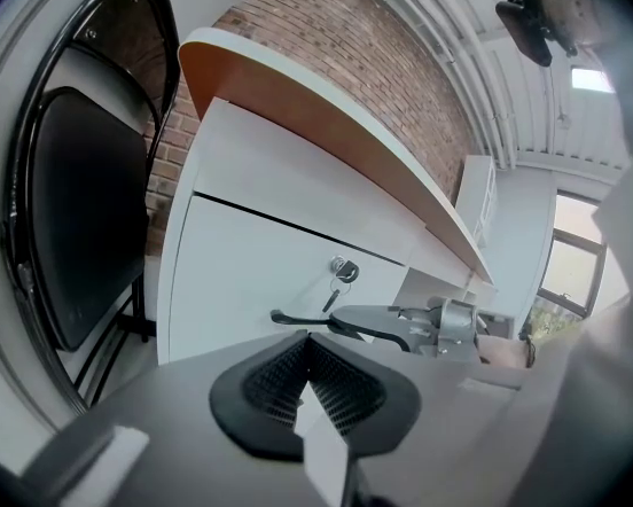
How much distance separates the camera from the keyed lock at (343, 271) in centimetres? Leave out the unit.
Answer: 20.7
What's the range from the camera to the black bar handle at (291, 321) in centimetres? Leave out the unit.
Answer: 18.1
Depth to the spot at (244, 217), please. In centimetres, please. Leave out the unit.
Answer: 14.1
Work out how far the black bar handle at (291, 321) is from the keyed lock at (343, 271). In centimetres, please. Leave out the unit.
Answer: 8.4
